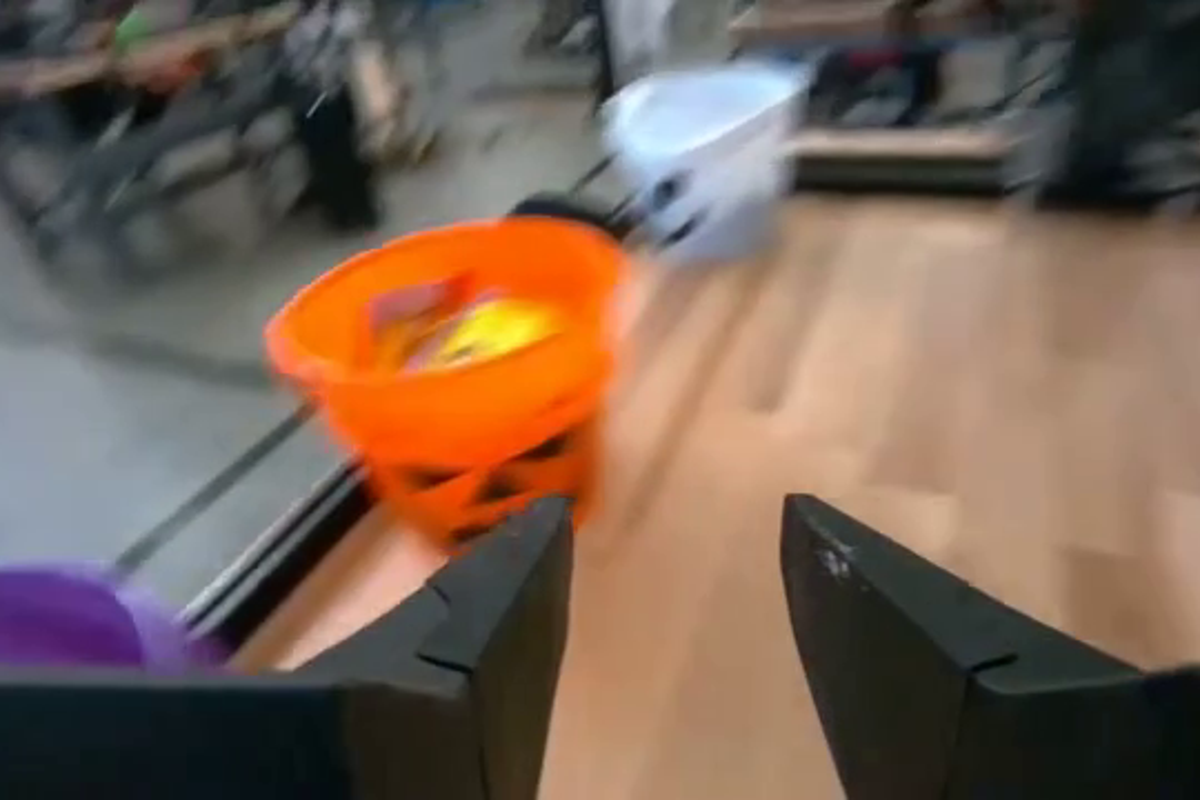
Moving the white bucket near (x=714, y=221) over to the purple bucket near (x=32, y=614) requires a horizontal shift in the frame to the left.
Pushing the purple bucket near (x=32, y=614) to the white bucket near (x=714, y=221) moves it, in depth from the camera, farther
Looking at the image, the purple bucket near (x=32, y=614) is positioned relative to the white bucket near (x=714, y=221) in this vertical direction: down.
